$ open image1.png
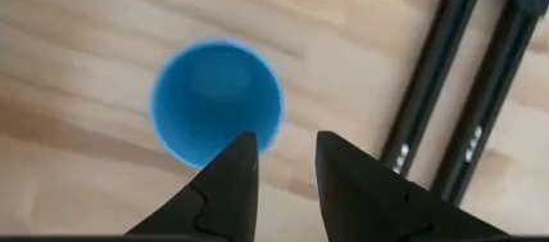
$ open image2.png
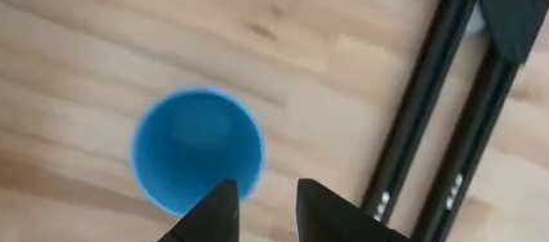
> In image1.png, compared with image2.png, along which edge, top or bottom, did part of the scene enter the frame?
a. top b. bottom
b
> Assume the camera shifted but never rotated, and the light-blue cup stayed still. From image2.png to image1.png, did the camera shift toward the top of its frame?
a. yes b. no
b
